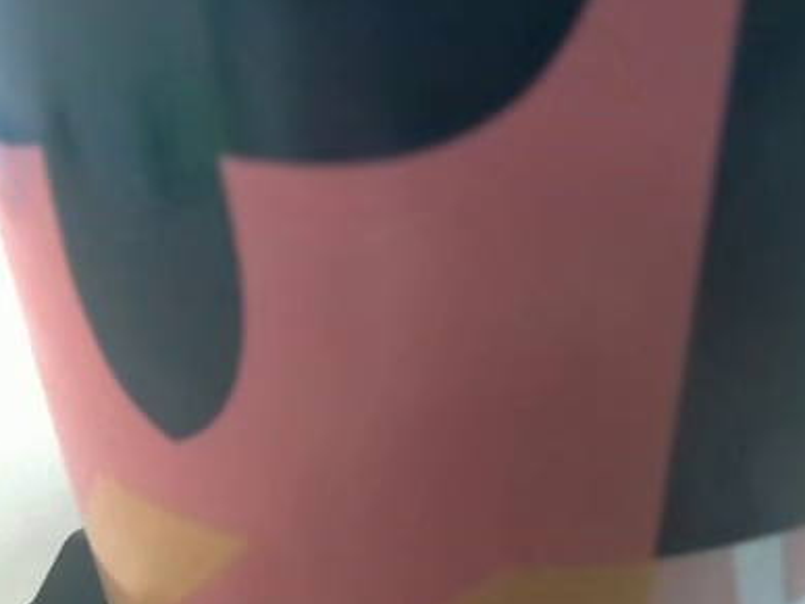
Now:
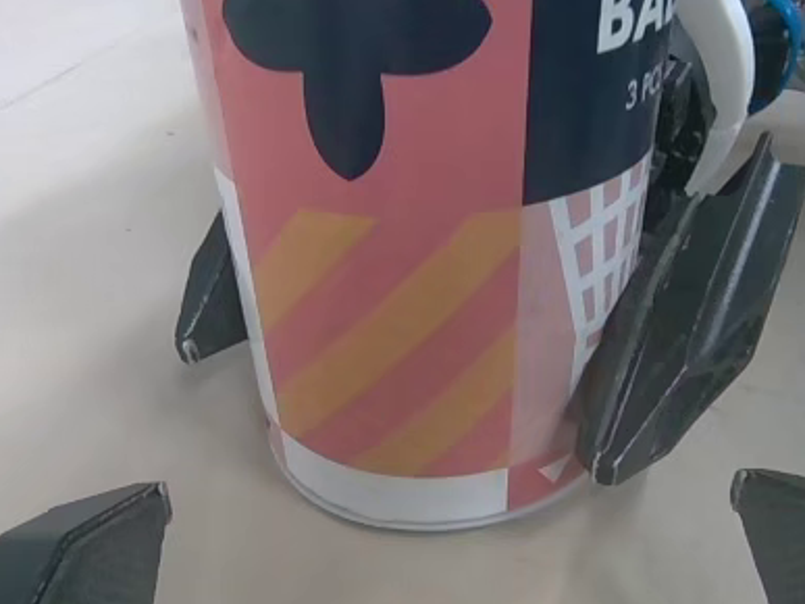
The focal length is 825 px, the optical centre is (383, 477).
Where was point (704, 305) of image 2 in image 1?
moved
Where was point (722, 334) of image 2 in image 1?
moved
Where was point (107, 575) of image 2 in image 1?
on the gripper
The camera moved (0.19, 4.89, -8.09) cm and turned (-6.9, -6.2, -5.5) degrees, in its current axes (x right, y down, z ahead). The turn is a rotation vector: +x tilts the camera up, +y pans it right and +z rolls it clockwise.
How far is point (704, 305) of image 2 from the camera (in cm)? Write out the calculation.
In image 1: it moved, so can't triangulate
Depth by eye ≈ 11.8 cm
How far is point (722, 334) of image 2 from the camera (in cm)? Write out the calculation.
In image 1: it moved, so can't triangulate
Depth by eye ≈ 11.7 cm
